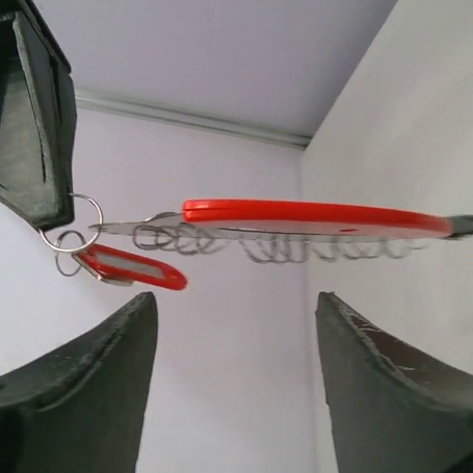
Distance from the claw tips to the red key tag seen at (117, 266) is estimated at 0.046 metres.
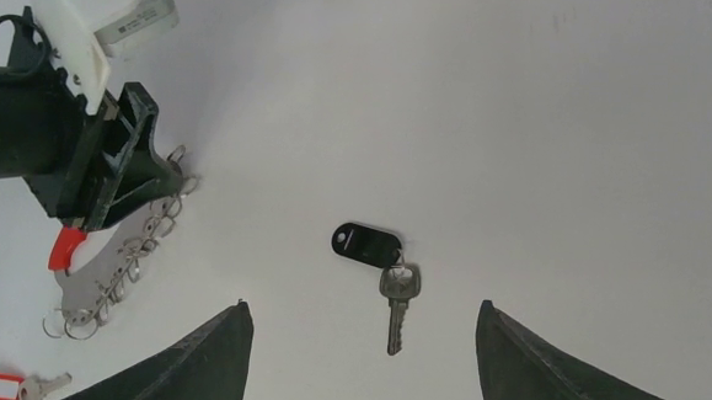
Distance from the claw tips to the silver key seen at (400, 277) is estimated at 0.164 metres.
